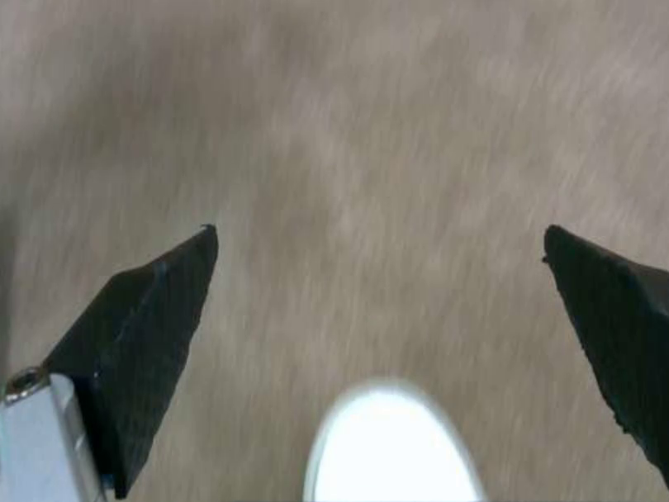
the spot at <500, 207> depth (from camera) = 39 cm
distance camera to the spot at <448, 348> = 33 cm
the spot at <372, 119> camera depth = 46 cm
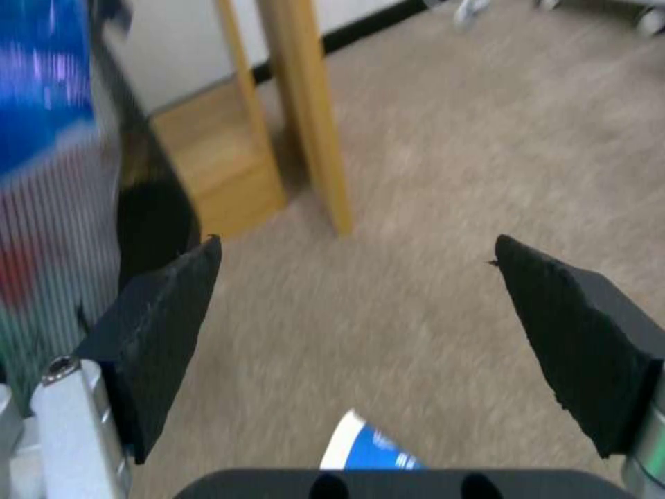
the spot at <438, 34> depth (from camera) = 105 cm
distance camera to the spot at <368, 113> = 83 cm
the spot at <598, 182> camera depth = 55 cm
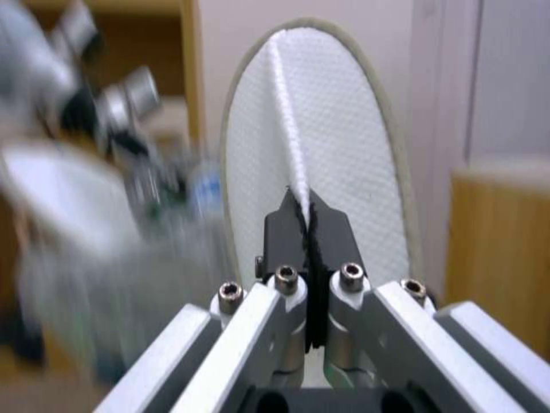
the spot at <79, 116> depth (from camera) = 37 cm
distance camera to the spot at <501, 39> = 82 cm
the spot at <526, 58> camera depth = 85 cm
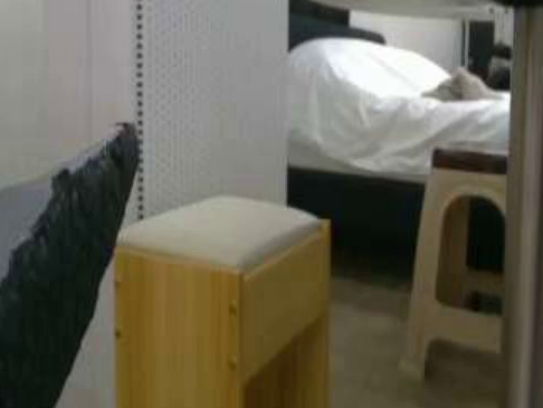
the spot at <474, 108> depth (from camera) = 186 cm
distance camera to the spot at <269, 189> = 144 cm
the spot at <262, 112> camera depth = 138 cm
